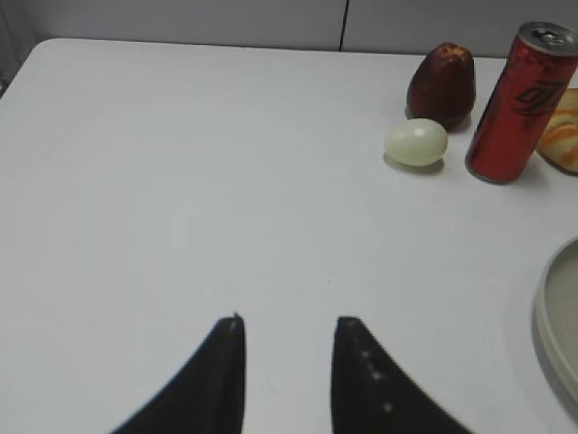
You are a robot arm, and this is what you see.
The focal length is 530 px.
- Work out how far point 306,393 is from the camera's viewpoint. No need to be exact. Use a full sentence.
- From the viewpoint of this photo, point 306,393 is 35 centimeters away.
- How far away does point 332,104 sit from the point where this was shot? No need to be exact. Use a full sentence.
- Point 332,104 has a depth from the camera of 58 centimeters.
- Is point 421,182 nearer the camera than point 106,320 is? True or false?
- false
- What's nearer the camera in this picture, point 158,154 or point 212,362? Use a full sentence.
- When point 158,154 and point 212,362 are compared by distance to the camera, the closer is point 212,362.
